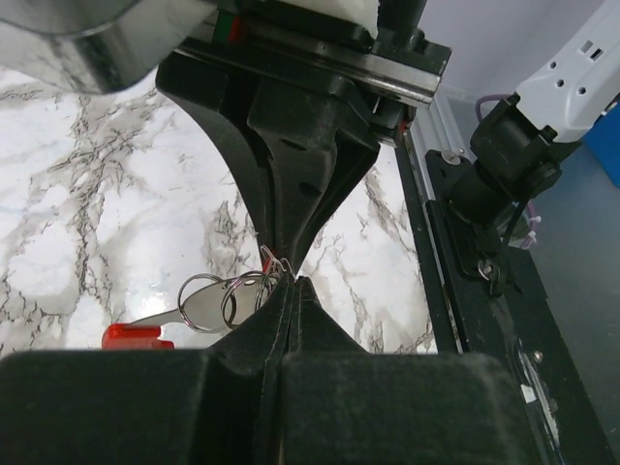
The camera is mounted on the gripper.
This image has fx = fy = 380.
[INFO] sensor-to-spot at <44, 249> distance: 0.291 meters
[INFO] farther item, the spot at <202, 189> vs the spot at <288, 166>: the spot at <202, 189>
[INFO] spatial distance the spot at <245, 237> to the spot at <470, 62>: 0.517 meters
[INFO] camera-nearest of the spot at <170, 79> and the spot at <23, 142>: the spot at <170, 79>
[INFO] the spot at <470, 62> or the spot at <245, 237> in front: the spot at <245, 237>
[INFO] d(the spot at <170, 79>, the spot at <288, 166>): 0.041 meters
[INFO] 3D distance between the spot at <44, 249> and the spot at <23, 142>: 0.119 meters
